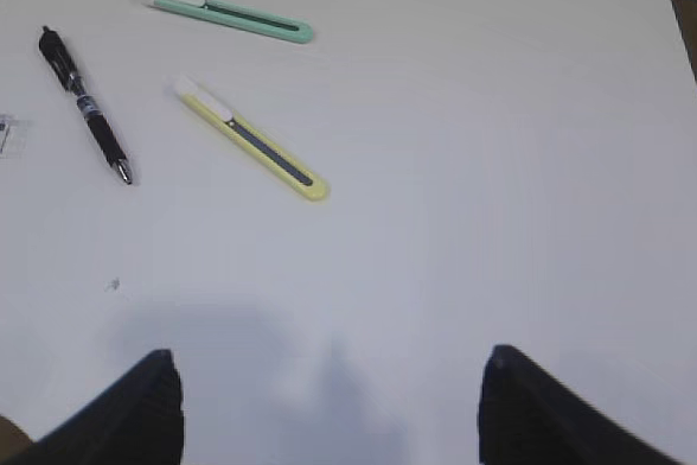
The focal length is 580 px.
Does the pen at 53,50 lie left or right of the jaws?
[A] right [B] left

B

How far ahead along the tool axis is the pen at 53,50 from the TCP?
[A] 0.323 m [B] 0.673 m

A

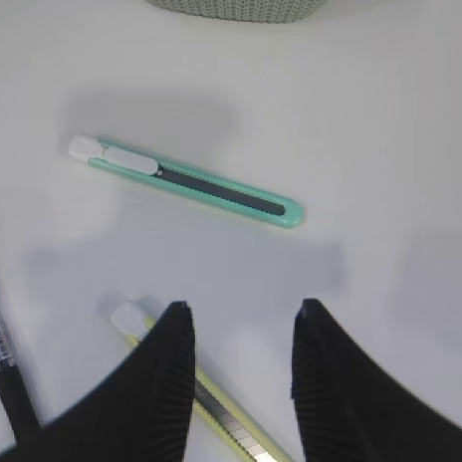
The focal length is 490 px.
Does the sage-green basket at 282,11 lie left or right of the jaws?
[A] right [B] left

A

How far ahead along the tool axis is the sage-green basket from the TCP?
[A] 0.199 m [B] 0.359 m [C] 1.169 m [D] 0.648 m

A

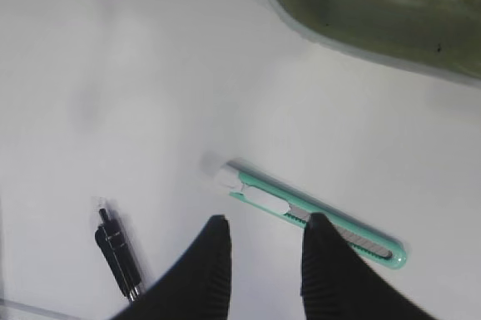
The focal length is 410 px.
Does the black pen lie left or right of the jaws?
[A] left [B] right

A

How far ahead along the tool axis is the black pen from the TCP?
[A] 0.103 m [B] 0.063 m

A

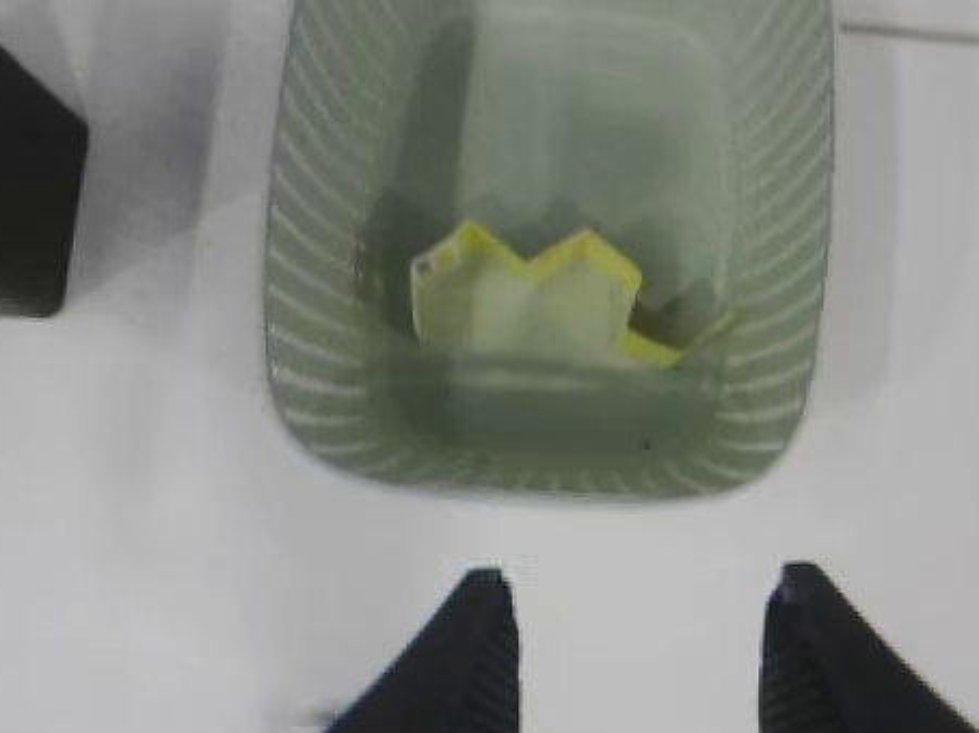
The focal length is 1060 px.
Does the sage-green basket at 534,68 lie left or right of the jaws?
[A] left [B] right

A

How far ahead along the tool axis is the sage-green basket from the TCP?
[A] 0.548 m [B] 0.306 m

B

